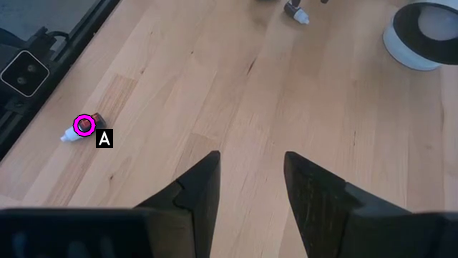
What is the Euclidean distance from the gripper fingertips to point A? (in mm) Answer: 230
